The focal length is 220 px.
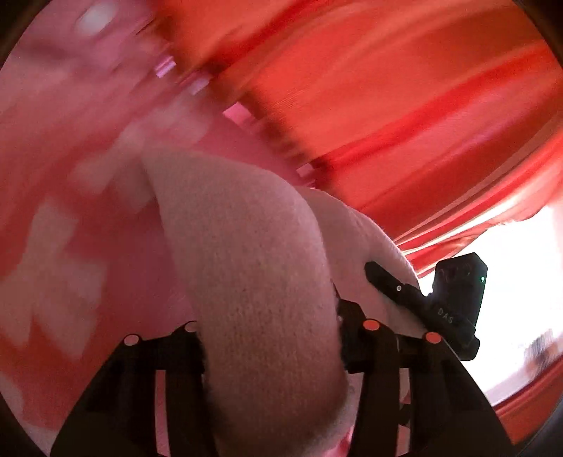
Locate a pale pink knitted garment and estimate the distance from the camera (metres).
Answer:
(253, 274), 0.081 metres

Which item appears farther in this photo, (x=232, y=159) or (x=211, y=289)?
(x=232, y=159)

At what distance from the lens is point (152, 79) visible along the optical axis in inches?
9.42

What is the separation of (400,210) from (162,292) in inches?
21.58

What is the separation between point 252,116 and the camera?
1.406ft

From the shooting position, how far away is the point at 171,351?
67 millimetres

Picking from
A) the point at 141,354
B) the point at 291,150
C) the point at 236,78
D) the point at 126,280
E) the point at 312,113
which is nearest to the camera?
the point at 141,354

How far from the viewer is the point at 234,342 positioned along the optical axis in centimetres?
7.0

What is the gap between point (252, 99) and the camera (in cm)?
39.2

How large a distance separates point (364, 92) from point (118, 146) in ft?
1.407

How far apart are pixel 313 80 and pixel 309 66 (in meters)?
0.032

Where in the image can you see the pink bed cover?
(70, 246)

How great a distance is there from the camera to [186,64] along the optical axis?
0.287m

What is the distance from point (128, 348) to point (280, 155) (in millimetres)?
484

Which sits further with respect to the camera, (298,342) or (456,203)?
(456,203)

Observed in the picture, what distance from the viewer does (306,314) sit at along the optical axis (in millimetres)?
78

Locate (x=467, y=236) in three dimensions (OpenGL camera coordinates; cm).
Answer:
(89.0, -2.2, -75.0)

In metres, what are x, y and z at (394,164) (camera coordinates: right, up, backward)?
(0.271, 0.161, -0.449)

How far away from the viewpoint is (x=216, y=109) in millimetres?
359
